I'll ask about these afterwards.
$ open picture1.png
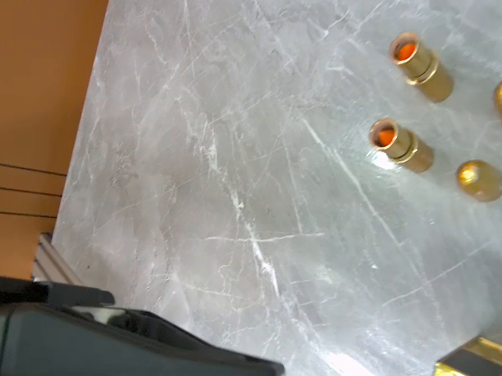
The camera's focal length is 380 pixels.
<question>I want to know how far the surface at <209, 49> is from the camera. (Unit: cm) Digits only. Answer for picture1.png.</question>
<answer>41.3</answer>
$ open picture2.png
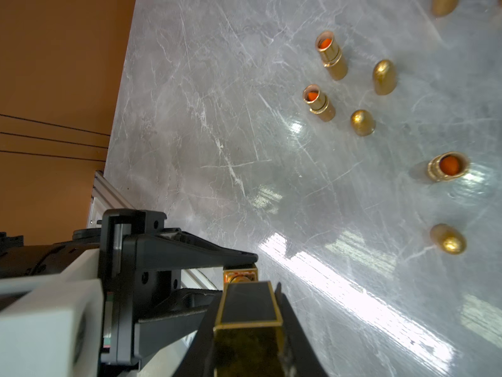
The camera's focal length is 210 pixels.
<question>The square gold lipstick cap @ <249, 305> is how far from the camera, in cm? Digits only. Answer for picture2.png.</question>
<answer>8.3</answer>
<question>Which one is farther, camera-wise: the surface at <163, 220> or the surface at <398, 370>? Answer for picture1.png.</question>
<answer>surface at <163, 220></answer>
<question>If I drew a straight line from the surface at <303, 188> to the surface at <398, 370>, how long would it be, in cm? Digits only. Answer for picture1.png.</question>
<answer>14.0</answer>
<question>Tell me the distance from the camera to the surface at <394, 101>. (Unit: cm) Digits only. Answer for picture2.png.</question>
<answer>20.6</answer>
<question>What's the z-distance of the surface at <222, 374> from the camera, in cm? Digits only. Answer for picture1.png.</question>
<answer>11.1</answer>
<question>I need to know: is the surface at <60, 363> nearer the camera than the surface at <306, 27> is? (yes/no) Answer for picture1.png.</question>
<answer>Yes</answer>
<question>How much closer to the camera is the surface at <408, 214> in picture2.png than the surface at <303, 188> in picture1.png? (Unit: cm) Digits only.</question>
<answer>10.4</answer>
